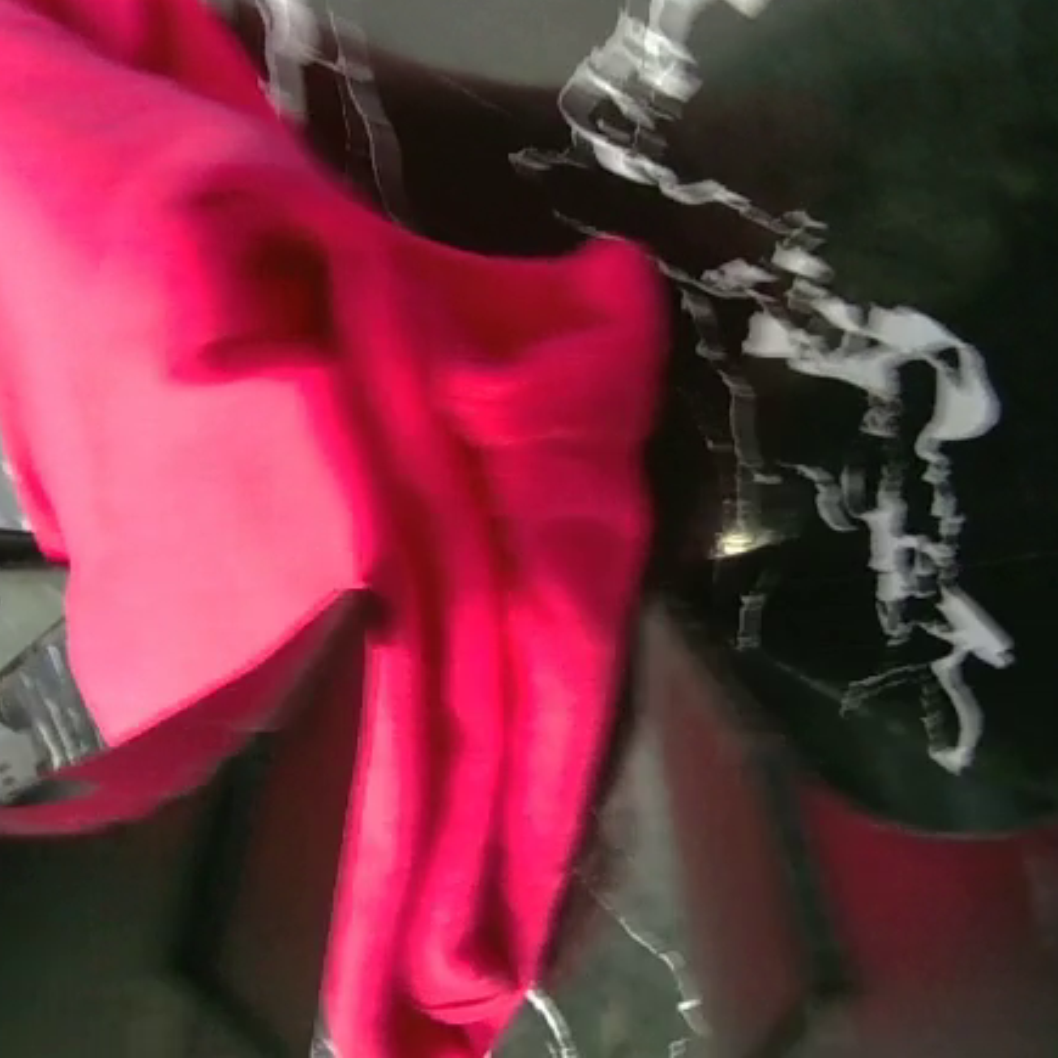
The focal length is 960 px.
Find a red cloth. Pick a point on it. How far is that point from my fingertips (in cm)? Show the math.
Where the fingertips would meet: at (506, 609), depth ≈ 14.9 cm
Red cloth: at (273, 402), depth ≈ 13.9 cm
Forward = object depth - fingertip depth = 13.9 - 14.9 = -1.0 cm
Right of the fingertips ≈ -3.4 cm
Down from the fingertips ≈ -3.1 cm
Total distance = √(forward² + right² + down²) = √((-1.0)² + (-3.4)² + (-3.1)²) = 4.7 cm
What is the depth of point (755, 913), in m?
0.082
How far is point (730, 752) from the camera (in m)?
0.090
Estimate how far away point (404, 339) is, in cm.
13.1
